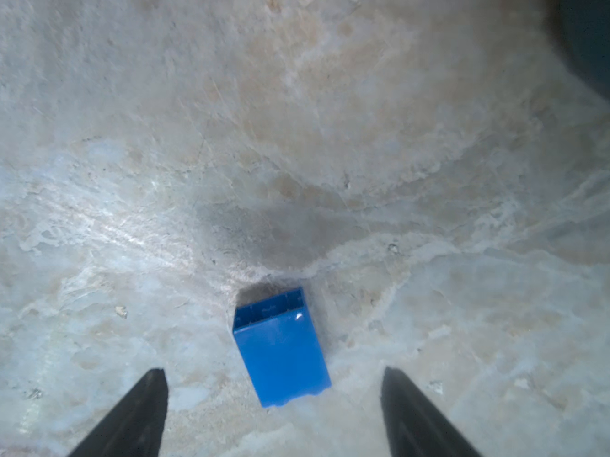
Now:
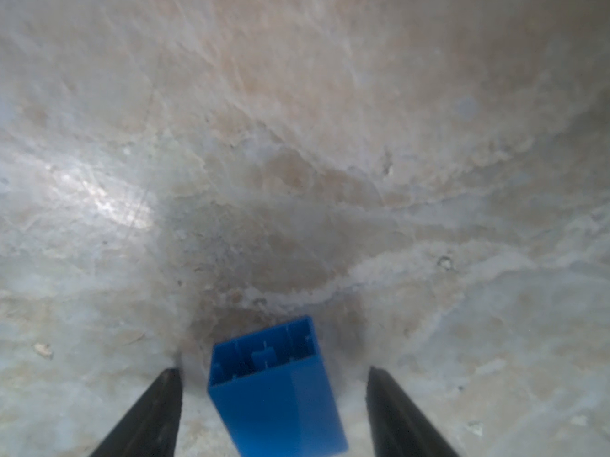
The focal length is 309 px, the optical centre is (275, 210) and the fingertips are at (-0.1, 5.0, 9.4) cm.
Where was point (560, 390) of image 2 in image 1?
[499, 354]
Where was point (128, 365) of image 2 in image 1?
[176, 324]
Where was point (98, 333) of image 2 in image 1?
[158, 299]
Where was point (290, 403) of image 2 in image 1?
[288, 344]
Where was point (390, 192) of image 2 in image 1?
[350, 199]
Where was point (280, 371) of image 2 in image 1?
[281, 318]
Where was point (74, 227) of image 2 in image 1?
[150, 224]
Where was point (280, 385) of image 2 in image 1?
[282, 331]
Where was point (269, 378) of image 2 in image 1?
[273, 325]
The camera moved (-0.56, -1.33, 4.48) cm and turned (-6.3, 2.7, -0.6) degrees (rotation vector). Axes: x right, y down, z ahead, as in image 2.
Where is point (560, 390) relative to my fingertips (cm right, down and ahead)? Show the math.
Match in image 1: (499, 354)
Lens distortion: small
Corrected for the turn = (499, 354) rotated by (6.3, -2.7, 0.6) degrees = (467, 313)
Shift in x = 467 - 560 = -93 px
Pixels from centre = 467 - 275 = 192 px
Depth = (focal length * move right - pixels from centre * move ahead) / shift = (309 * (-0.56) - 192 * 4.48) / (-93) = (-173.04 - 860.16) / (-93) = -1033.2 / (-93) = 11.1 cm
Right of the camera: about 10.3 cm
Down from the camera: about 6.0 cm
Offset = (right, down, depth) - fingertips = (10.3, 6.0, 11.1) - (-0.1, 5.0, 9.4) = (10.4, 1.0, 1.7) cm
Between the fingers? no
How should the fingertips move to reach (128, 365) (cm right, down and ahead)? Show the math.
Match in image 1: (176, 324)
Lens distortion: small
Corrected for the turn = (176, 324) rotated by (6.3, -2.7, 0.6) degrees = (162, 287)
Shift in y = 287 - 365 = -78 px
Pixels from centre = 287 - 210 = 77 px
Depth = (focal length * move down - pixels from centre * move ahead) / shift = (309 * (-1.33) - 77 * 4.48) / (-78) = (-410.97 - 344.96) / (-78) = -755.93 / (-78) = 9.7 cm
Right of the camera: about -4.6 cm
Down from the camera: about 4.6 cm
Offset = (right, down, depth) - fingertips = (-4.6, 4.6, 9.7) - (-0.1, 5.0, 9.4) = (-4.5, -0.4, 0.3) cm
Between the fingers? maybe
